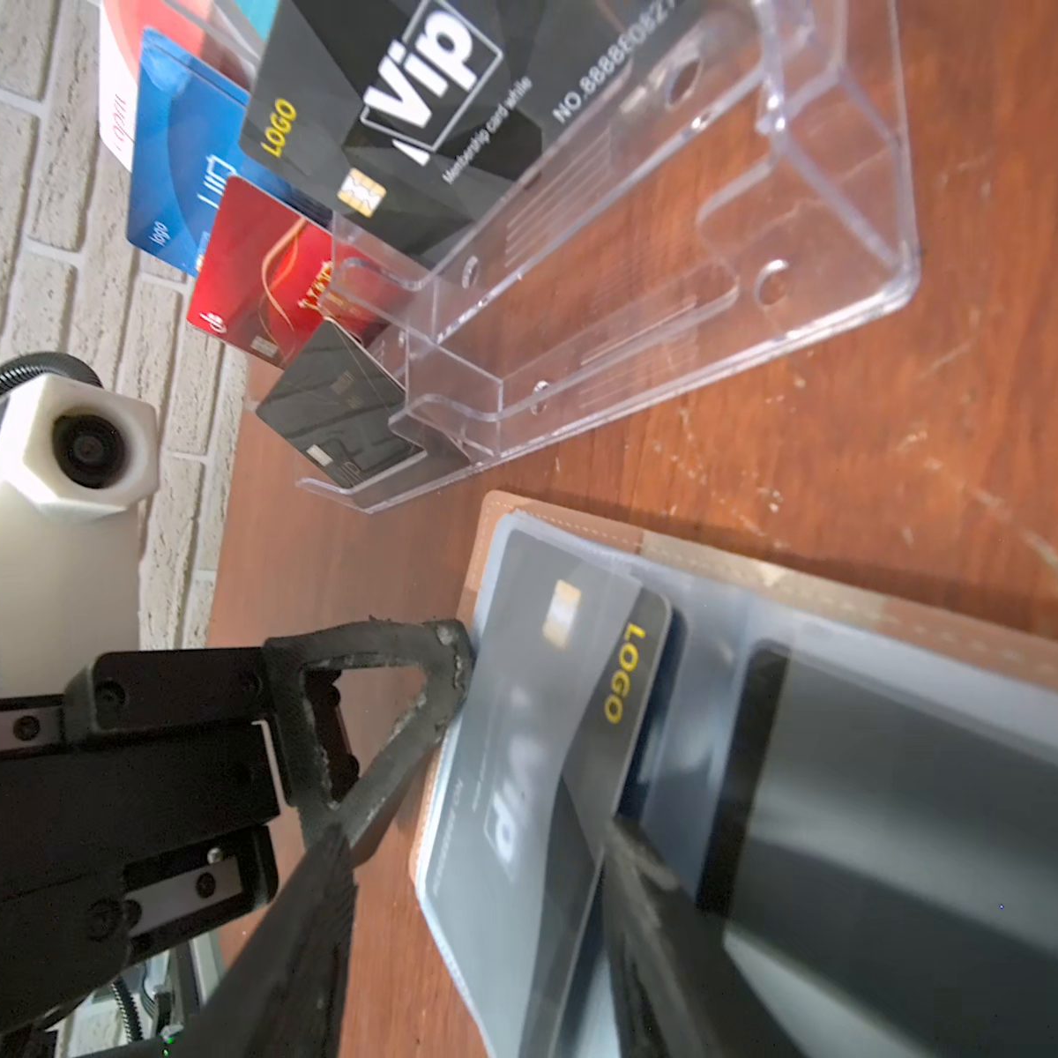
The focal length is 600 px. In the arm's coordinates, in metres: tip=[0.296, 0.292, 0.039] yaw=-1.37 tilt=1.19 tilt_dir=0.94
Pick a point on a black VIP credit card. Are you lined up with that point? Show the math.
Black VIP credit card: at (413, 100)
Going straight down, the gripper lands at: (568, 839)
Gap right in the image ~ 0.010 m (measured in the arm's xy plane; from this camera angle, the point appears left of the landing spot)
Gap up in the image ~ 0.125 m
Image right, in the arm's axes = (cos(yaw), sin(yaw)) = (cos(-1.37), sin(-1.37)) = (0.199, -0.980)
Image up, in the arm's axes = (-sin(yaw), cos(yaw)) = (0.980, 0.199)
Move = gap right * image right + gap up * image up = 0.010 * (0.199, -0.980) + 0.125 * (0.980, 0.199) = (0.124, 0.015) m
Goal = tip + move = (0.296, 0.292) + (0.124, 0.015) = (0.420, 0.307) m
Distance to move = sqrt(0.124**2 + 0.015**2) = 0.125 m
Lined up (within 0.02 m)? 0.125 >= 0.02, so no
